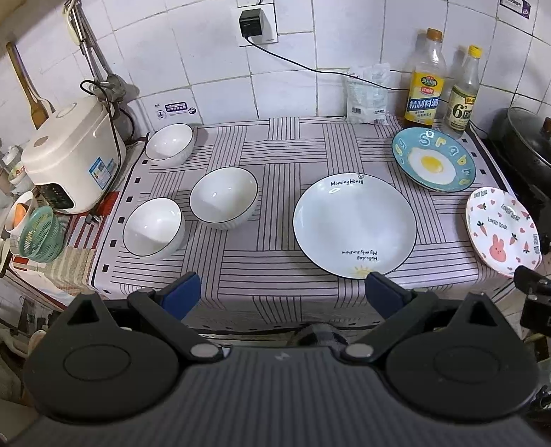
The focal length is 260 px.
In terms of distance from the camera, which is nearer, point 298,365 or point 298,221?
point 298,365

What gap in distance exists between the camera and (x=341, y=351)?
0.062 metres

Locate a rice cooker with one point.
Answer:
(70, 153)

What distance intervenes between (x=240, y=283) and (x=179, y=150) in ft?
1.189

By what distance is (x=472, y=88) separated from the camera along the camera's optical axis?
41.3 centimetres

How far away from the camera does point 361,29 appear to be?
1.353 feet

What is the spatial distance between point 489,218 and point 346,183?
31.8 centimetres

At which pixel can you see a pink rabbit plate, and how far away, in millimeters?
[502, 235], 386 millimeters

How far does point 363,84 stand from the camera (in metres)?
0.498

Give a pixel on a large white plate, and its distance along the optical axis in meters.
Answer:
(354, 224), 0.452 meters

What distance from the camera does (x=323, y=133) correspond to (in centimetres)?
58.1

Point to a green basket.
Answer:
[40,238]

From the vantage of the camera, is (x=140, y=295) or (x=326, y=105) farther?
(x=326, y=105)

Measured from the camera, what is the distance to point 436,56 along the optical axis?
0.391 metres

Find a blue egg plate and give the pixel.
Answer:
(433,158)

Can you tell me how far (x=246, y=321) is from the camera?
489 mm

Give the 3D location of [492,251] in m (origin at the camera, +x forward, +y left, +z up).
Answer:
(0.369, -0.403, -0.057)

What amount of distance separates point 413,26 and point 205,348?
24.69 inches

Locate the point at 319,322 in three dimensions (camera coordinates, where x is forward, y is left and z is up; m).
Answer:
(0.475, -0.083, -0.188)

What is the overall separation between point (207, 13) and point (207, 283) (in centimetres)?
51.5

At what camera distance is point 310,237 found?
1.431 feet

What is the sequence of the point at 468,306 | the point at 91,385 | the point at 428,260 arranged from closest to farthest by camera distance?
the point at 91,385 → the point at 468,306 → the point at 428,260
